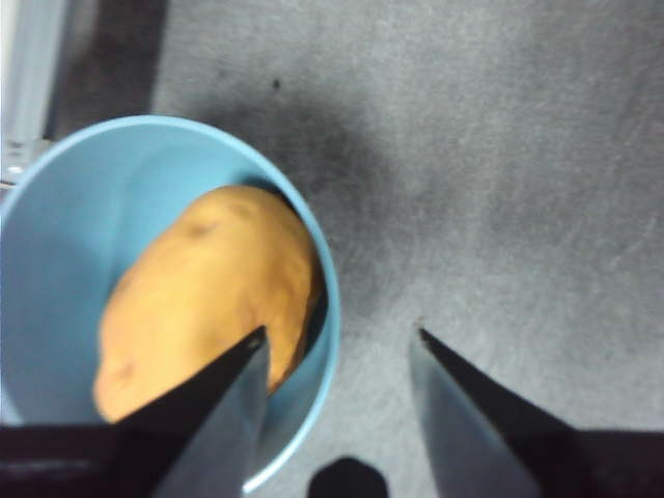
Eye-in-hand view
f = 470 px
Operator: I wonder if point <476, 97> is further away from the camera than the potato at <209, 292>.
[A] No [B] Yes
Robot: B
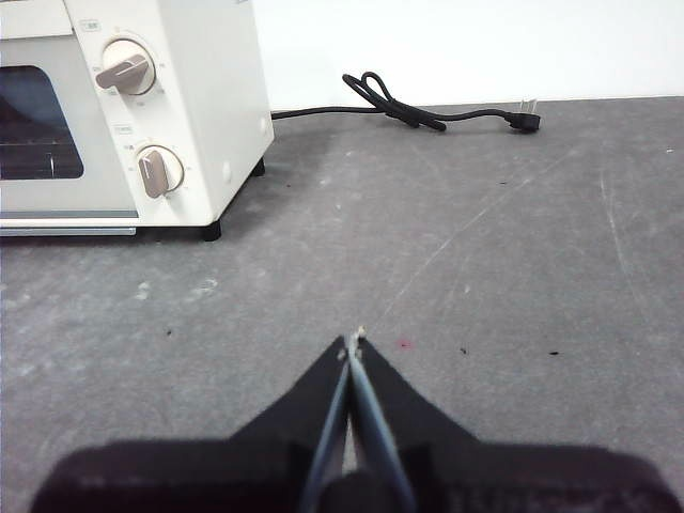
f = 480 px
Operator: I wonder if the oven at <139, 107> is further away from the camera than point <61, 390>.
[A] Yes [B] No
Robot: A
